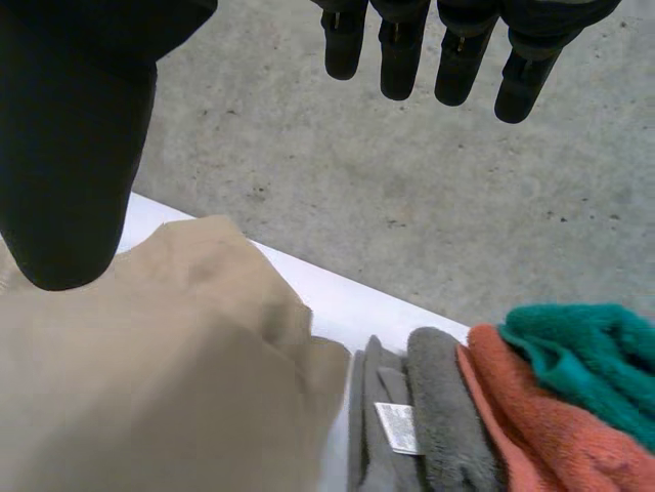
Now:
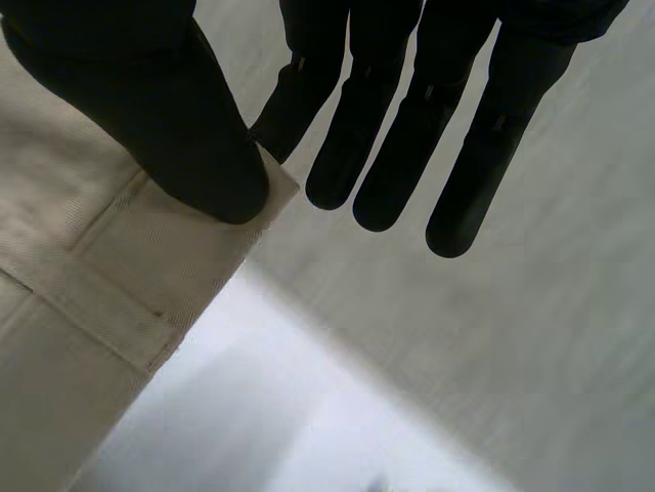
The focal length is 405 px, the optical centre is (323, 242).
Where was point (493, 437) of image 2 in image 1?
[451, 295]
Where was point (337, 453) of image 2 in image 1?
[334, 331]
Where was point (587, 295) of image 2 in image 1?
[491, 156]
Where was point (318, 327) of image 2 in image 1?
[284, 255]
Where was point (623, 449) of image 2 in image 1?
[544, 268]
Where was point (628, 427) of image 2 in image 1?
[544, 251]
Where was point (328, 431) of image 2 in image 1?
[321, 319]
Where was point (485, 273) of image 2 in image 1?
[408, 163]
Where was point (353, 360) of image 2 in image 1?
[322, 272]
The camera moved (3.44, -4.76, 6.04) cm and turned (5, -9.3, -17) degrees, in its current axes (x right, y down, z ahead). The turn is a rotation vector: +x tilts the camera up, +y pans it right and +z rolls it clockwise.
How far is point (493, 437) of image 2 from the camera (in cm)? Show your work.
In image 1: (451, 295)
Lens distortion: small
Corrected for the turn = (451, 295) rotated by (-5, 9.3, 17) degrees = (501, 384)
Shift in y = 384 − 437 = -53 px
Pixels from centre = 384 − 242 = 142 px
Depth = (focal length × move down − pixels from centre × move ahead) / shift = (405 × (-4.76) − 142 × 6.04) / (-53) = (-1927.8 − 857.68) / (-53) = -2785.48 / (-53) = 52.6 cm
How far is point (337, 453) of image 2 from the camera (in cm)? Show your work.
In image 1: (334, 331)
Lens distortion: small
Corrected for the turn = (334, 331) rotated by (-5, 9.3, 17) degrees = (368, 379)
Shift in y = 379 − 453 = -74 px
Pixels from centre = 379 − 242 = 137 px
Depth = (focal length × move down − pixels from centre × move ahead) / shift = (405 × (-4.76) − 137 × 6.04) / (-74) = (-1927.8 − 827.48) / (-74) = -2755.28 / (-74) = 37.2 cm
